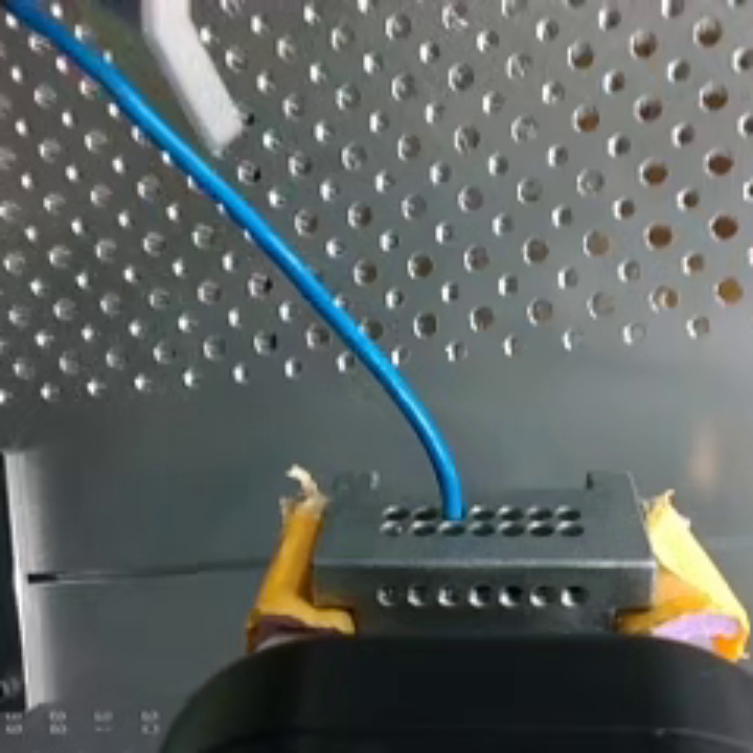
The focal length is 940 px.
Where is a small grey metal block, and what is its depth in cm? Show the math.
Location: (528, 569)
Edges: (318, 553), (651, 553)
Apparent size = 651 − 318 = 333 px
Real size ≈ 3.9 cm
Distance from the camera = focal length × real size ÷ apparent size = 940 × 3.9 ÷ 333 = 11.0 cm
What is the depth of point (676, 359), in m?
0.303
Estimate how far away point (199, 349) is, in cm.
34.4
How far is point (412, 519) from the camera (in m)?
0.117
